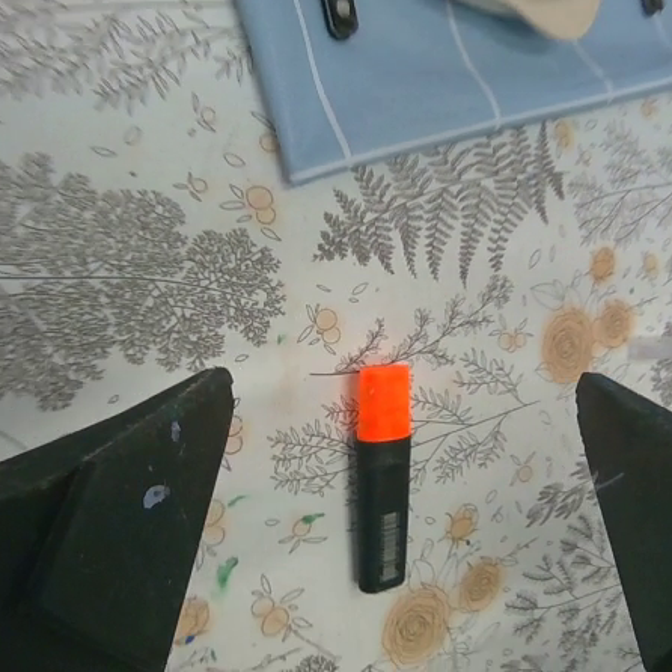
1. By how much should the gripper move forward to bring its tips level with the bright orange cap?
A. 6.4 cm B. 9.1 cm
A
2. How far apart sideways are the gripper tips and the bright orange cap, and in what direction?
left 1.0 cm
